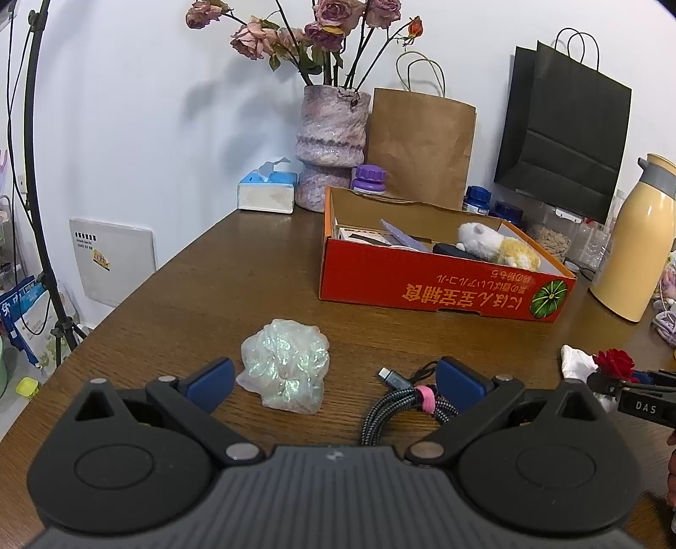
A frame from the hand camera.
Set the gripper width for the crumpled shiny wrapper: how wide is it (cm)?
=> 5.5
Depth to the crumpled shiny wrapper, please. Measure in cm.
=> 18.1
